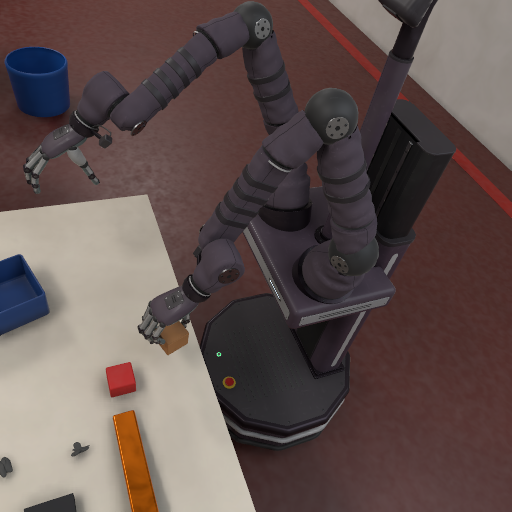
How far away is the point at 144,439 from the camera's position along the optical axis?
3.506 ft

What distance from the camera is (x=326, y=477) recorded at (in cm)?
181.8

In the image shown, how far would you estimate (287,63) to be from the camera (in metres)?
4.090

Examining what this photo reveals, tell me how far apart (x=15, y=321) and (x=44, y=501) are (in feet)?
1.417

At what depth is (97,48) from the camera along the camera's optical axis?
3723 mm

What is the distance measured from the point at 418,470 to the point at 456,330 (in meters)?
0.794

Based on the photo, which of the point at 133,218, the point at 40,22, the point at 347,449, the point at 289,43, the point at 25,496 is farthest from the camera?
the point at 289,43

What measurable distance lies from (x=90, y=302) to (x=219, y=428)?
0.488 meters

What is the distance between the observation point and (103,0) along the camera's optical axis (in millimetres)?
4325

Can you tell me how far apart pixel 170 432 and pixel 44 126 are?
8.196ft

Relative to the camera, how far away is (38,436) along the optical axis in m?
1.036

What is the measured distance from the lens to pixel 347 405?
2.033m

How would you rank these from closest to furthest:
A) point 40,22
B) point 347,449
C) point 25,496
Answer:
point 25,496 < point 347,449 < point 40,22

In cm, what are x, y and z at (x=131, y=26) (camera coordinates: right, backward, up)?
(-106.6, -407.1, 196.5)

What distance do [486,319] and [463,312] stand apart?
0.405 feet

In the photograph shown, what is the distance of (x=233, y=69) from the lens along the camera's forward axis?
3859 millimetres

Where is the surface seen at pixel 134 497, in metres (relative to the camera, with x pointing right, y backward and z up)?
(-0.243, -0.949, -0.482)

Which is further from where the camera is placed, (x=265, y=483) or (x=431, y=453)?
(x=431, y=453)

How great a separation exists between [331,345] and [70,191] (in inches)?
68.22

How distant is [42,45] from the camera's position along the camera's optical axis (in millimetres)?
3615

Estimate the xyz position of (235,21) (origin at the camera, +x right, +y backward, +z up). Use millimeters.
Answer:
(-45, -1035, 511)

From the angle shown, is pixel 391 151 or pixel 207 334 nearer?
pixel 391 151

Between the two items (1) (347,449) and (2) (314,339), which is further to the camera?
(1) (347,449)
